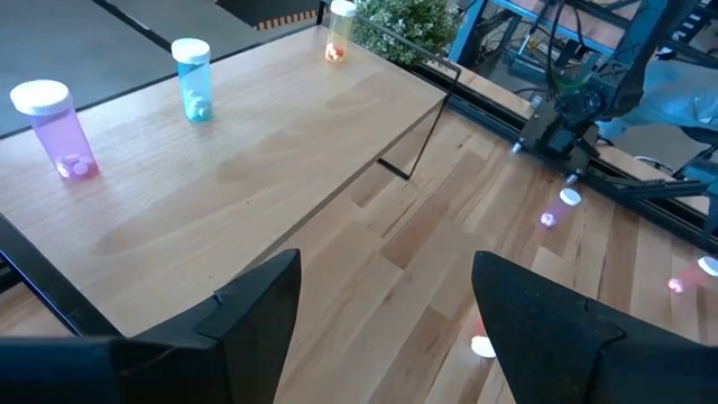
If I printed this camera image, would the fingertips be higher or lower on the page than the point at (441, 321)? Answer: Higher.
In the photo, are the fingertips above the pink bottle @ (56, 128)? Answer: No.
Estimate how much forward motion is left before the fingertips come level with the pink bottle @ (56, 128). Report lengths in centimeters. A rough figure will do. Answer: 12 centimeters.
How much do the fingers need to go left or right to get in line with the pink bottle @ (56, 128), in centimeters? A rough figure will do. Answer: Left by 19 centimeters.
